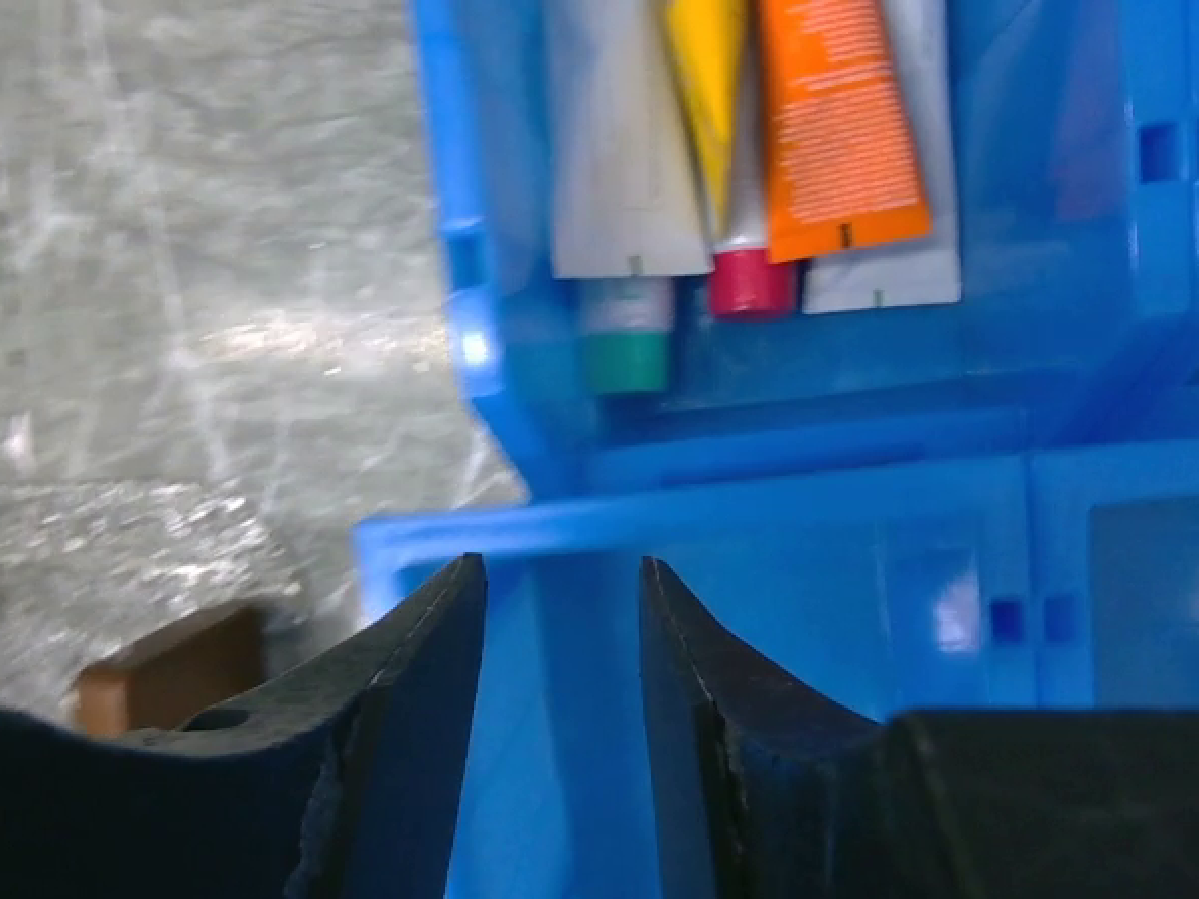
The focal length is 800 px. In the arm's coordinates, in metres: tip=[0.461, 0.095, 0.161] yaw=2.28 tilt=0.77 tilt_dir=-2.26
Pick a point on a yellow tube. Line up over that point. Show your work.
Yellow tube: at (702, 71)
Where the gripper would land: (590, 541)
Error right in the image ≈ 0.022 m
Error up in the image ≈ 0.122 m
Image right, in the arm's axes = (cos(yaw), sin(yaw)) = (cos(2.28), sin(2.28)) = (-0.651, 0.759)
Image up, in the arm's axes = (-sin(yaw), cos(yaw)) = (-0.759, -0.651)
Move = error right × image right + error up × image up = 0.022 × (-0.651, 0.759) + 0.122 × (-0.759, -0.651) = (-0.107, -0.063) m
New position = tip + move = (0.461, 0.095) + (-0.107, -0.063) = (0.354, 0.032) m
Distance to move = √((-0.107)² + (-0.063)²) = 0.124 m
Lined up before the move (within 0.02 m)? 0.124 ≥ 0.02, so no
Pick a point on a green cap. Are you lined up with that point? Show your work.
Green cap: at (627, 363)
Where the gripper would land: (590, 541)
Error right in the image ≈ -0.002 m
Error up in the image ≈ 0.042 m
Image right, in the arm's axes = (cos(yaw), sin(yaw)) = (cos(2.28), sin(2.28)) = (-0.651, 0.759)
Image up, in the arm's axes = (-sin(yaw), cos(yaw)) = (-0.759, -0.651)
Move = error right × image right + error up × image up = -0.002 × (-0.651, 0.759) + 0.042 × (-0.759, -0.651) = (-0.031, -0.029) m
New position = tip + move = (0.461, 0.095) + (-0.031, -0.029) = (0.430, 0.066) m
Distance to move = √((-0.031)² + (-0.029)²) = 0.042 m
Lined up (within 0.02 m)? 0.042 ≥ 0.02, so no
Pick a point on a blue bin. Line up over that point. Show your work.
Blue bin: at (732, 504)
Where the gripper would land: (590, 541)
Error right in the image ≈ 0.032 m
Error up in the image ≈ 0.010 m
Image right, in the arm's axes = (cos(yaw), sin(yaw)) = (cos(2.28), sin(2.28)) = (-0.651, 0.759)
Image up, in the arm's axes = (-sin(yaw), cos(yaw)) = (-0.759, -0.651)
Move = error right × image right + error up × image up = 0.032 × (-0.651, 0.759) + 0.010 × (-0.759, -0.651) = (-0.028, 0.018) m
New position = tip + move = (0.461, 0.095) + (-0.028, 0.018) = (0.433, 0.113) m
Distance to move = √((-0.028)² + 0.018²) = 0.033 m
Lined up before the move (within 0.02 m)? 0.033 ≥ 0.02, so no
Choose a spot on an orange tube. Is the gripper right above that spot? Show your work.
Orange tube: at (843, 121)
Where the gripper would land: (590, 541)
Error right in the image ≈ 0.061 m
Error up in the image ≈ 0.110 m
Image right, in the arm's axes = (cos(yaw), sin(yaw)) = (cos(2.28), sin(2.28)) = (-0.651, 0.759)
Image up, in the arm's axes = (-sin(yaw), cos(yaw)) = (-0.759, -0.651)
Move = error right × image right + error up × image up = 0.061 × (-0.651, 0.759) + 0.110 × (-0.759, -0.651) = (-0.123, -0.025) m
New position = tip + move = (0.461, 0.095) + (-0.123, -0.025) = (0.338, 0.070) m
Distance to move = √((-0.123)² + (-0.025)²) = 0.126 m
Lined up (within 0.02 m)? 0.126 ≥ 0.02, so no
